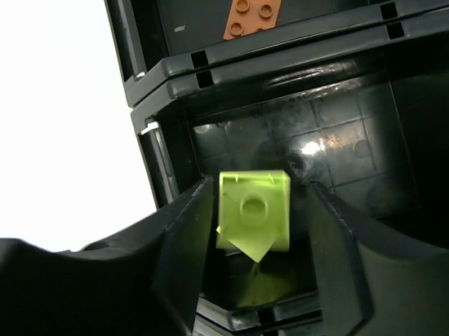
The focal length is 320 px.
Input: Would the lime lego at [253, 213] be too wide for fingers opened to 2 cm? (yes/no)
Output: yes
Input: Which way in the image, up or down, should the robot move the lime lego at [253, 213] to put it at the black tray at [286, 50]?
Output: up
